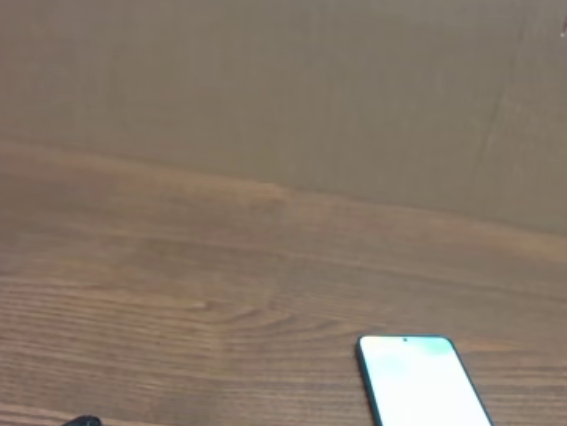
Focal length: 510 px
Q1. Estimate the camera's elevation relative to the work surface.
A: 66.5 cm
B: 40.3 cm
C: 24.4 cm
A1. C

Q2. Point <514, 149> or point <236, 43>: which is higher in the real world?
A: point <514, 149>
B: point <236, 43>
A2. B

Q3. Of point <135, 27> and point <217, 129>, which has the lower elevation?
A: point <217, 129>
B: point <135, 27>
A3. A

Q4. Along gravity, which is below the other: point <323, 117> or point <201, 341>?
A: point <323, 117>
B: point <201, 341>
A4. B

